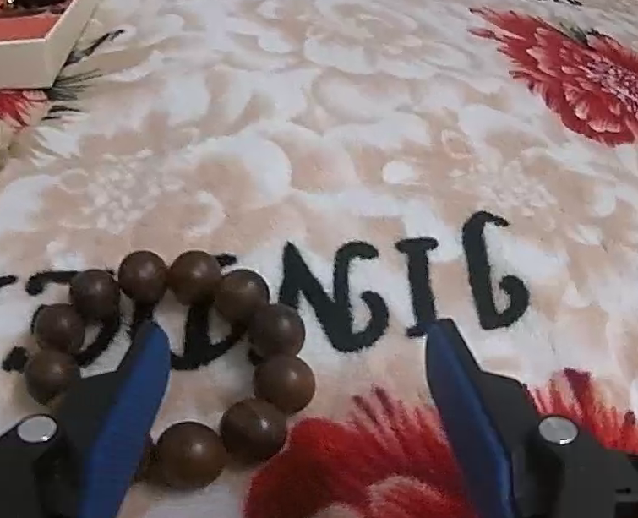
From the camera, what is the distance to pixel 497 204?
24.7cm

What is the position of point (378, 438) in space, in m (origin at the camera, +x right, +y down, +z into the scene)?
(0.019, 0.056, 0.155)

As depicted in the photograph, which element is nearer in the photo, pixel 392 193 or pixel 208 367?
pixel 208 367

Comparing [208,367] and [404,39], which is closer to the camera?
[208,367]

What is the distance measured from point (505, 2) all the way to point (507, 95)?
255 mm

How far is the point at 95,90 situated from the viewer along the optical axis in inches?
11.37

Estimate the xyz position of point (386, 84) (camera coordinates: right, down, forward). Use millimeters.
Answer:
(44, -112, 321)

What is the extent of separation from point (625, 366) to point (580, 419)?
3.7 cm

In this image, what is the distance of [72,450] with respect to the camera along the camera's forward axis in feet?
0.25

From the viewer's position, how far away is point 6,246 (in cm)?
19.8

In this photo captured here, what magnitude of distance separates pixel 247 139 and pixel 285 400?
0.502 feet

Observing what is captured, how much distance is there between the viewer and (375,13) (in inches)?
16.19

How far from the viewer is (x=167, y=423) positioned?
157 millimetres

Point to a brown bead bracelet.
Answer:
(176, 355)

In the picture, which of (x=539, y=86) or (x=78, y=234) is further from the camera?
(x=539, y=86)

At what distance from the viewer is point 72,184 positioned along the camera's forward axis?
230 millimetres

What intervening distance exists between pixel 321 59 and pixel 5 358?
0.886 ft

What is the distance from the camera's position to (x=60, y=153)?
24.7 centimetres
